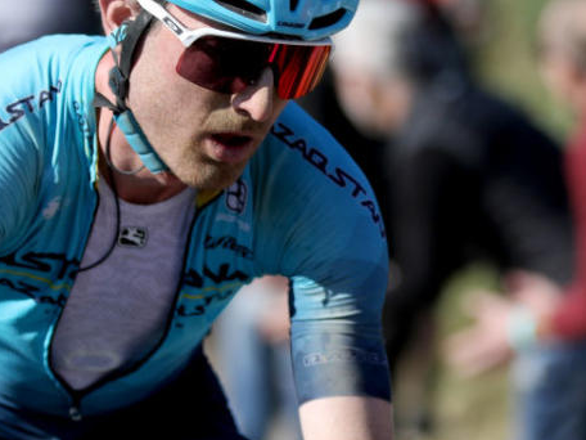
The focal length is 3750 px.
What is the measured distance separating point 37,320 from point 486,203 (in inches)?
290

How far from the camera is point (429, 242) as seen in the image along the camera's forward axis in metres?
14.4

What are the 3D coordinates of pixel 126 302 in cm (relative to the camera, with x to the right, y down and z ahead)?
(-31, 16, 706)

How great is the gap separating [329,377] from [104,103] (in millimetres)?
632

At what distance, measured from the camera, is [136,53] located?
640 cm

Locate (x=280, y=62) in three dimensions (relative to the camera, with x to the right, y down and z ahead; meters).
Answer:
(-0.02, -0.26, 6.14)

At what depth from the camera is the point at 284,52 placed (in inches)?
241

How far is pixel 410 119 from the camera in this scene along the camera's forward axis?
14.3 metres

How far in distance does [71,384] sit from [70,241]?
626 millimetres

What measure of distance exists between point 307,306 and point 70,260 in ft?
1.46

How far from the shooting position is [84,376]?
288 inches

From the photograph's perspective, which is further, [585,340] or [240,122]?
[585,340]

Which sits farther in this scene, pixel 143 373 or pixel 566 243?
pixel 566 243

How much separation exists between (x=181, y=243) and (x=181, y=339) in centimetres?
40

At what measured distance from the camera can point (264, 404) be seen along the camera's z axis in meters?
16.6

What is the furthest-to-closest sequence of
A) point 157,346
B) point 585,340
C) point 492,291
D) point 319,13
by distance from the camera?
point 492,291
point 585,340
point 157,346
point 319,13

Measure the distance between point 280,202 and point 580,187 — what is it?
23.5ft

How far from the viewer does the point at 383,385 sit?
22.1ft

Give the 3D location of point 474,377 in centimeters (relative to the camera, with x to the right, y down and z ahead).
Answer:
(108, 94, 2236)

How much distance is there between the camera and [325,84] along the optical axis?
42.6 feet

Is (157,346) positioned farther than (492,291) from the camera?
No

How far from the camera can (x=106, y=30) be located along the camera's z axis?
6.70 metres

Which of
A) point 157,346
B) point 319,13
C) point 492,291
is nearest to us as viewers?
point 319,13
